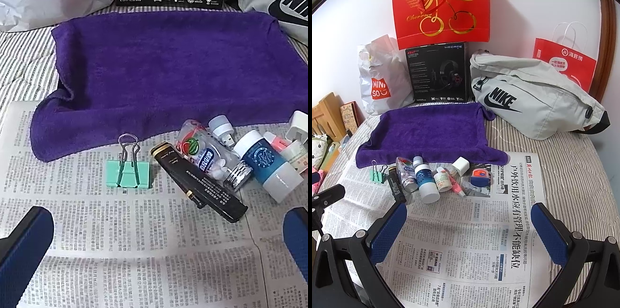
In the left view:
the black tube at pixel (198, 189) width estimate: 3 centimetres
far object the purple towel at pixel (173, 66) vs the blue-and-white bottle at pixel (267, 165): the purple towel
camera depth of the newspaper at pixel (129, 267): 21 centimetres
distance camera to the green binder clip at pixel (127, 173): 26 centimetres
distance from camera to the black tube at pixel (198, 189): 25 centimetres
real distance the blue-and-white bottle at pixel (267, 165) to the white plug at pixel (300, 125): 8 centimetres
